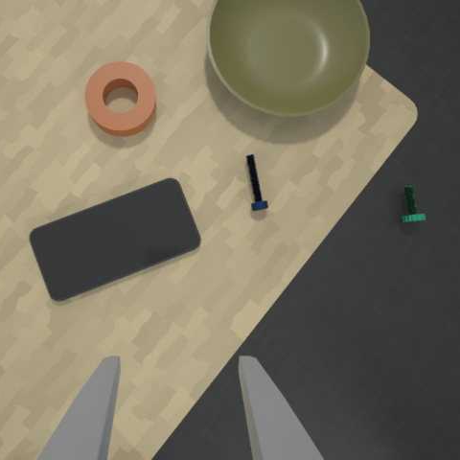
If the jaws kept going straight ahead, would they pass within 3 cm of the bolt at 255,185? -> No.
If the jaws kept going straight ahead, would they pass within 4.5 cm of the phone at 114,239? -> No.
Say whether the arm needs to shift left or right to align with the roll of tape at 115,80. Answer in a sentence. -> In this image, the roll of tape at 115,80 sits on the gripper's left.
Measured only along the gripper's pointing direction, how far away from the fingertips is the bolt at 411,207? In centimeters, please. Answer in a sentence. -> Along the gripper's pointing direction, the bolt at 411,207 lies ahead of the fingertips by 24.8 cm.
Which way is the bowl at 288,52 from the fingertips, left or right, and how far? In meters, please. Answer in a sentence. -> Laterally, the bowl at 288,52 lies away from the gripper tips by 0.105 m right.
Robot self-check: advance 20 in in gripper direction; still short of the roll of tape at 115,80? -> No.
